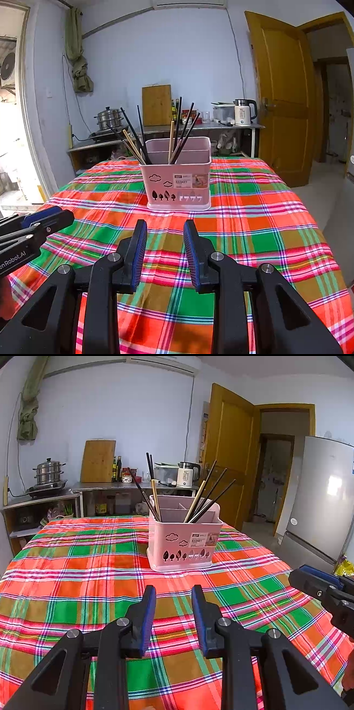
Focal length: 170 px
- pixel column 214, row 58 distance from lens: 147.0 cm
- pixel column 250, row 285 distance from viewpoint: 6.2 cm
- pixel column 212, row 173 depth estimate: 50.7 cm
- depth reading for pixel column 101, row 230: 31.6 cm
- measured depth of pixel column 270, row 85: 125.2 cm
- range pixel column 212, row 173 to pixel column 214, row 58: 164.0 cm
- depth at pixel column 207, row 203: 36.8 cm
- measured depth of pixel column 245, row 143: 165.1 cm
